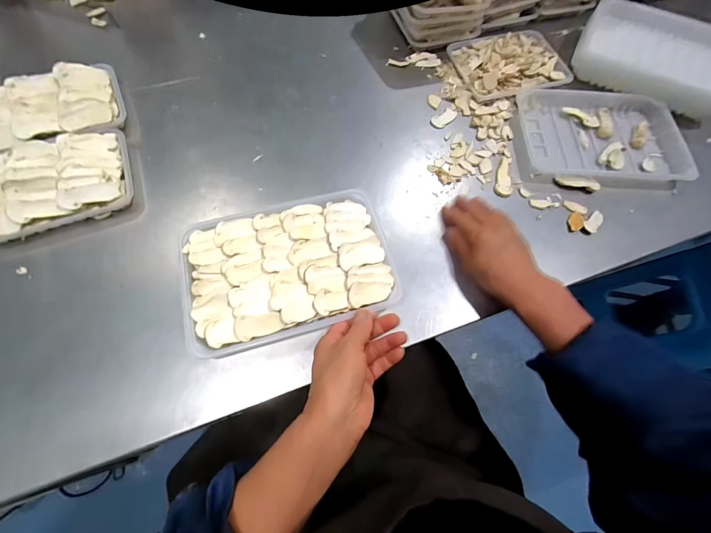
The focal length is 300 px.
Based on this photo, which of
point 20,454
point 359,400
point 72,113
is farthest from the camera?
point 72,113

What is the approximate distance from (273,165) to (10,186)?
301mm

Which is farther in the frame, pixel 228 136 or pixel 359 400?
pixel 228 136

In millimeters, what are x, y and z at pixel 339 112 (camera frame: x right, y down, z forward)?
(-25, -240, 470)

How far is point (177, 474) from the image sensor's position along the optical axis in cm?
46.4

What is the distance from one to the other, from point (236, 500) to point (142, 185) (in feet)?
1.279

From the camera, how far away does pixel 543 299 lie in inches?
11.87

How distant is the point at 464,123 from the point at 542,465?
0.986 m

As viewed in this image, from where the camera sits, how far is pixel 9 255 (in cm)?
35.6

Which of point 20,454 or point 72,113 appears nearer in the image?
point 20,454

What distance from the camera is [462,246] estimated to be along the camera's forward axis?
36.9cm

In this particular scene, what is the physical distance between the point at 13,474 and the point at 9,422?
50 mm

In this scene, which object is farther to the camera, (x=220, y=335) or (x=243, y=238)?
(x=243, y=238)

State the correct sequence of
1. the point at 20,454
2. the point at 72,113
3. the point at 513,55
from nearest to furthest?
the point at 20,454
the point at 72,113
the point at 513,55

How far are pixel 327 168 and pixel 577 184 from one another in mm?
349

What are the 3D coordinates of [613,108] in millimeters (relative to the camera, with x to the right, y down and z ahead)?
(411, -251, 480)

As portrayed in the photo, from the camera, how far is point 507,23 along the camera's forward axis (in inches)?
21.73

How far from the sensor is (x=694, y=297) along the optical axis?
0.723m

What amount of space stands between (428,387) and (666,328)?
3.894 feet

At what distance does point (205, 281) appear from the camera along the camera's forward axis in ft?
1.073

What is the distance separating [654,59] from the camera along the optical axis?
1.567 feet

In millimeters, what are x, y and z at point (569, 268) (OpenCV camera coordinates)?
(273, 3, 385)

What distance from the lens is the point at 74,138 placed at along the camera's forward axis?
39.5cm
